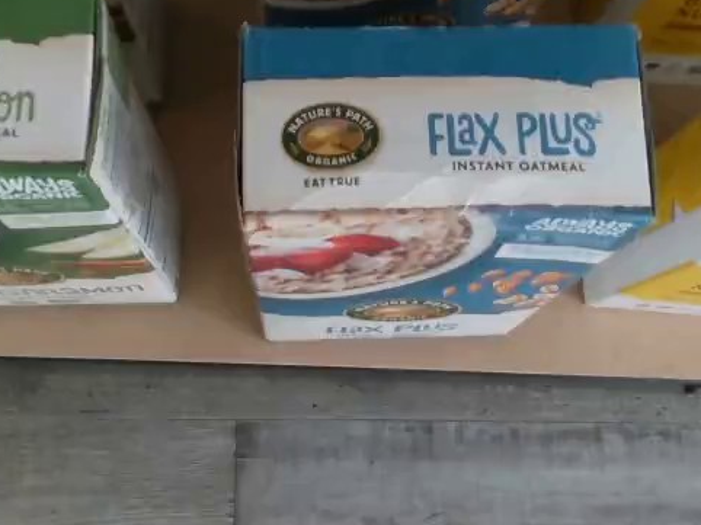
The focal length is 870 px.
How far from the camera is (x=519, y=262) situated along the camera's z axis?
31.6 centimetres

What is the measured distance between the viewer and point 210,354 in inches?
17.84

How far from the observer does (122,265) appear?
0.362 m

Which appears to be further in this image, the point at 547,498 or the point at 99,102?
the point at 547,498

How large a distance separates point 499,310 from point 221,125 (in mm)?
190

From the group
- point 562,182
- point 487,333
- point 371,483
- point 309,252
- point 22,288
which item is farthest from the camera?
point 371,483

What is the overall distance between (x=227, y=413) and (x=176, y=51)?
212 millimetres

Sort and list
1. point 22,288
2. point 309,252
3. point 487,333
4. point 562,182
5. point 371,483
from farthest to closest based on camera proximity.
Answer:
point 371,483 > point 487,333 > point 22,288 > point 309,252 > point 562,182

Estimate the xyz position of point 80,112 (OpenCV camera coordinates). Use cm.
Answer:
(-8.1, -4.5, 26.3)

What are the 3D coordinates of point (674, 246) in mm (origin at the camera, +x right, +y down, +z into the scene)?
(131, -6, 361)

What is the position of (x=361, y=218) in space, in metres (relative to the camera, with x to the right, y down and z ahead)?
(0.003, -0.013, 0.262)

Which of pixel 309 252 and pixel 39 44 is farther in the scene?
pixel 309 252

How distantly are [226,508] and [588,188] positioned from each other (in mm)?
332

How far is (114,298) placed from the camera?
430 millimetres

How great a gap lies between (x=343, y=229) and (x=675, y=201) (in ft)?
0.524

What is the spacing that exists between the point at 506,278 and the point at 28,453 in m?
0.325

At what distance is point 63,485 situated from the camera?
1.677ft

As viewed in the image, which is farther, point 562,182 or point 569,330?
point 569,330

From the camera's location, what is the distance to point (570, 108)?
27.0cm

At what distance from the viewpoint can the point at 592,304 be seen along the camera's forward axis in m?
0.463

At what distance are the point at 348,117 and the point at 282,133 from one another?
2.0cm

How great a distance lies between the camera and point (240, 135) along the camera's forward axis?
265 mm

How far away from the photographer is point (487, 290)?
0.349m
